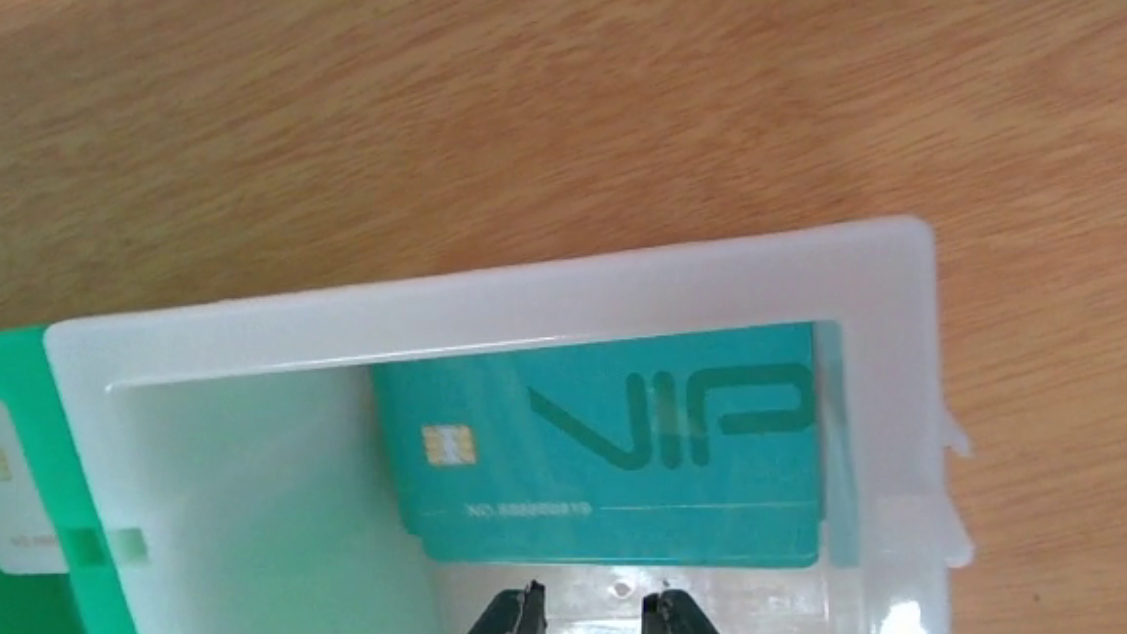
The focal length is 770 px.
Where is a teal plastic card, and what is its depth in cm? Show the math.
Pixel: (652, 449)
Edge pixels: (394, 481), (818, 442)
Size in pixels = √((818 - 394)² + (481 - 442)²) = 426 px
Physical size ≈ 8.7 cm
Distance = focal length × physical size / size in pixels = 770 × 8.7 / 426 = 15.7 cm
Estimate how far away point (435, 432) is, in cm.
16.3
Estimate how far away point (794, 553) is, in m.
0.155
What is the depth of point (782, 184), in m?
0.157
